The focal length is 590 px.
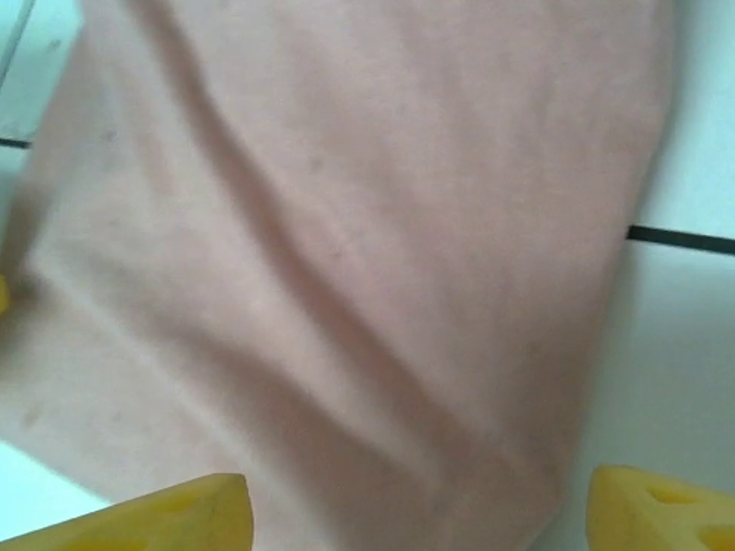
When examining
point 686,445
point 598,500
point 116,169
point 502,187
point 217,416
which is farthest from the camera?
point 116,169

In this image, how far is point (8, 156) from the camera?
29.2 centimetres

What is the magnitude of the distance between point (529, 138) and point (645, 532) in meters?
0.111

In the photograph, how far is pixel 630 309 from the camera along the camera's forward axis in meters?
0.135

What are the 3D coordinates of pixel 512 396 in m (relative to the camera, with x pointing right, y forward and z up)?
(0.035, 0.142, -0.029)

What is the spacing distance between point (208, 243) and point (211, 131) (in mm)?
44

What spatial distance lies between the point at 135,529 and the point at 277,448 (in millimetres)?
100

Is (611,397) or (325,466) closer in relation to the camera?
(611,397)

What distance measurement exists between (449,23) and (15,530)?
235 mm

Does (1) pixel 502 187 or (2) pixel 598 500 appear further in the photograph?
(1) pixel 502 187

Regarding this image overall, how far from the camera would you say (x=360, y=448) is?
0.517 ft

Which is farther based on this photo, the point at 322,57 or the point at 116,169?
the point at 116,169

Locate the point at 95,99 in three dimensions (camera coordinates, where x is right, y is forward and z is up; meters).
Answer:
(-0.119, 0.266, 0.077)

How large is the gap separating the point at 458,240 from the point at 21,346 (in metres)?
0.191

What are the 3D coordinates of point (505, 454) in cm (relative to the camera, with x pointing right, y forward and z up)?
(3.3, 13.7, -4.2)

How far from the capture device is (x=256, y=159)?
0.206 metres

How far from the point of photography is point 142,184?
0.770ft

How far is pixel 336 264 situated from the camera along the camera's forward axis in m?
0.179

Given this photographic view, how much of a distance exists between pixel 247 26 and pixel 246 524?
19.0 centimetres

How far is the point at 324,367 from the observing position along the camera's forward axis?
0.172m

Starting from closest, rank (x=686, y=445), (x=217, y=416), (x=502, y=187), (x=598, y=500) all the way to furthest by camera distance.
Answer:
(x=598, y=500) → (x=686, y=445) → (x=502, y=187) → (x=217, y=416)

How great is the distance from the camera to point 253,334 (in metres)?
0.188

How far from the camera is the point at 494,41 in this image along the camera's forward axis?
17.0 cm
